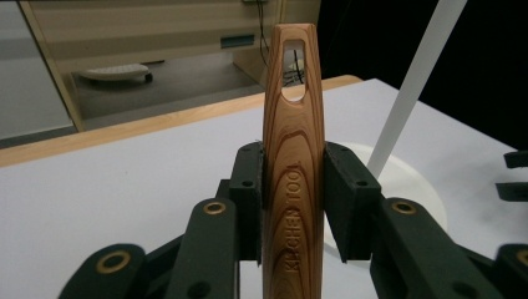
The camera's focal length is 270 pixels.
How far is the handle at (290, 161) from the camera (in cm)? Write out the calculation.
Real span ≈ 2.1 cm
Edge pixels: (264, 161), (323, 161)
Apparent span = 323 - 264 = 59 px
Distance = focal length · real span / apparent span = 270 · 2.1 / 59 = 9.6 cm
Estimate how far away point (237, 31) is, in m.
1.541
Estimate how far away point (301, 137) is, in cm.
9.3
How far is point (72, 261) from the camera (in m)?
0.259
